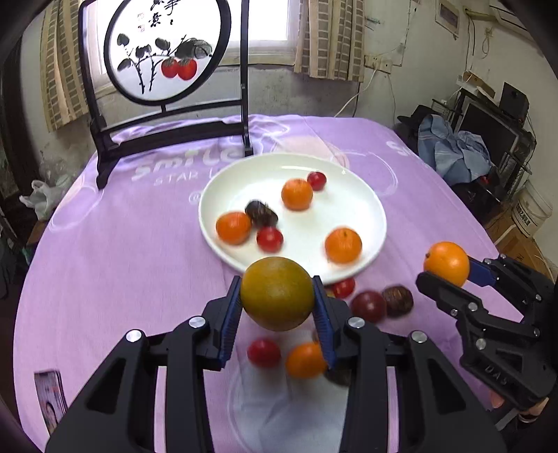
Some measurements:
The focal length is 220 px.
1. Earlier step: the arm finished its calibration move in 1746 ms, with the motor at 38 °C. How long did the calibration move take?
1746 ms
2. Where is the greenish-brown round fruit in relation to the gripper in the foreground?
Between the gripper's fingers
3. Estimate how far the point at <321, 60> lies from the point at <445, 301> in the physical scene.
90.6 centimetres
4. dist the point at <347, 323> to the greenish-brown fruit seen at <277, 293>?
3.4 centimetres
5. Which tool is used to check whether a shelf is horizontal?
A spirit level
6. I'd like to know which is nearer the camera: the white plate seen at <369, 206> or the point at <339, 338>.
The point at <339, 338>
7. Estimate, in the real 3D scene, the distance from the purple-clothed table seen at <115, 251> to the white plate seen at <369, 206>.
38.6 centimetres
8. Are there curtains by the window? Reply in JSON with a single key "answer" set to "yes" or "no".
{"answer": "yes"}
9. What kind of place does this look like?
It looks like a cluttered indoor room with a table in front of a window.
